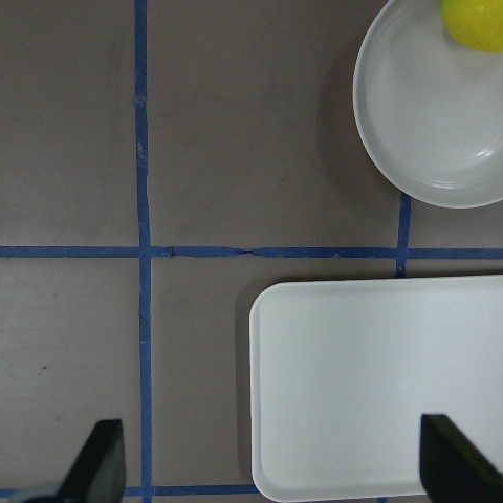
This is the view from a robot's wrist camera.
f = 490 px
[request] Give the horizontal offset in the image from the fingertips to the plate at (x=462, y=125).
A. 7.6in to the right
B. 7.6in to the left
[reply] A
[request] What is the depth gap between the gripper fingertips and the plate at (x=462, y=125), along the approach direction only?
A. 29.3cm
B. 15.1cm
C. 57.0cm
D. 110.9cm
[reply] A
